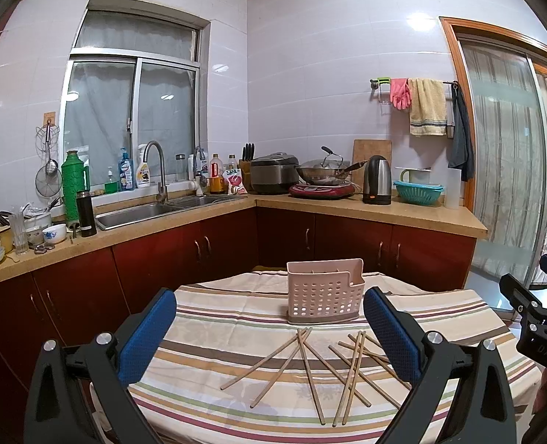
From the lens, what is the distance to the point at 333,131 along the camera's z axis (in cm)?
143.8

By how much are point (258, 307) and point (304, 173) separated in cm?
84.3

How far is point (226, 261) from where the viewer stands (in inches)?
43.20

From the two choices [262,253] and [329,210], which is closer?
[329,210]

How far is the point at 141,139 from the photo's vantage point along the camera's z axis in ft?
4.275

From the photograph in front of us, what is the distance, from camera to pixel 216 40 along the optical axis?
141.0cm

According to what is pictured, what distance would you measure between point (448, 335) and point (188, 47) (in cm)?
239.8

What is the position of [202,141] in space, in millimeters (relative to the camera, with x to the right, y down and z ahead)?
(-543, -620, 1609)

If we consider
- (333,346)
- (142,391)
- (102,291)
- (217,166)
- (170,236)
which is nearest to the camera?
(142,391)

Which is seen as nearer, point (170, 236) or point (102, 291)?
point (102, 291)

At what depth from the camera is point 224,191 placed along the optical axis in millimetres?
1463

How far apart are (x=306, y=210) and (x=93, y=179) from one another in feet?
4.343

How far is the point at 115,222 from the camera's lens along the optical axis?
2.581ft

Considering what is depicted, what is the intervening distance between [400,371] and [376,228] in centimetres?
87.4

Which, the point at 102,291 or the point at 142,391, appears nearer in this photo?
the point at 142,391

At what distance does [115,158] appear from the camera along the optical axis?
1184mm

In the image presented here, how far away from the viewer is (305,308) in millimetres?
499

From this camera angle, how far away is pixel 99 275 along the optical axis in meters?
0.601

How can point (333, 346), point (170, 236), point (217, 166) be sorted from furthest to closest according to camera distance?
1. point (217, 166)
2. point (170, 236)
3. point (333, 346)

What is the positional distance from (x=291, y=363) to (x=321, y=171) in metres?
0.976

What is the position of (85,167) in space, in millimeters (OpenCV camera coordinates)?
(-851, -257, 743)

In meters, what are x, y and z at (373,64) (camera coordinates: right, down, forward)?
(0.661, -1.047, 1.126)

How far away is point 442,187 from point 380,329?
1.156 m
